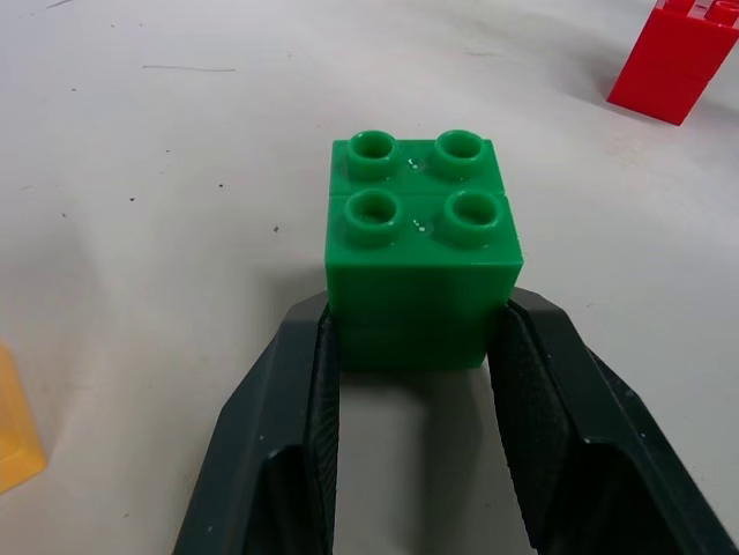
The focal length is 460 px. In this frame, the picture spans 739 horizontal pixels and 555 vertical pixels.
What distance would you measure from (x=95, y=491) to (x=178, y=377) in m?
0.027

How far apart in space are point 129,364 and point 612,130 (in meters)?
0.185

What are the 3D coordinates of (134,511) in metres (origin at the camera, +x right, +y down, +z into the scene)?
(-0.046, 0.045, 0.087)

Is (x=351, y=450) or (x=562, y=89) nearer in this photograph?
(x=351, y=450)

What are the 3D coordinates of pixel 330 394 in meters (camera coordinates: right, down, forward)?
(-0.007, 0.020, 0.079)

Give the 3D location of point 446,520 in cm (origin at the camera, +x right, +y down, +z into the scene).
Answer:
(1.4, 4.5, 8.4)

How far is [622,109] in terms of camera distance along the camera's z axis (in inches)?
7.36

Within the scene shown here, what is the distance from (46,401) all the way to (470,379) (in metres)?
0.094

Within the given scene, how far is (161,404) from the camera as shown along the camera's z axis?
0.101 meters

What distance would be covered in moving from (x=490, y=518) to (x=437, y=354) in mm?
33

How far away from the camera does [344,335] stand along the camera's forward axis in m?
0.092

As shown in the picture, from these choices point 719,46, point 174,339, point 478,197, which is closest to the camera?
point 478,197

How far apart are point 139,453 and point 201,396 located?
0.054 ft

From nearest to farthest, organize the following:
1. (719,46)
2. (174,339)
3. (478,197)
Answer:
(478,197) → (174,339) → (719,46)

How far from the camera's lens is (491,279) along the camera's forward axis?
77 mm

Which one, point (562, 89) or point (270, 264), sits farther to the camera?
point (562, 89)

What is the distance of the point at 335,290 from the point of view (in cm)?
8.1

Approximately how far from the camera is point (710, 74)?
0.546 feet

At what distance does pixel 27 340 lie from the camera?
0.360 feet

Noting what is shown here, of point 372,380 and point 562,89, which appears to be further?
point 562,89

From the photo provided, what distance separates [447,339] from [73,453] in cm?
8.1

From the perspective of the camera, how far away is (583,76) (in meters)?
0.200

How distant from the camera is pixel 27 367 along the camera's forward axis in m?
0.105
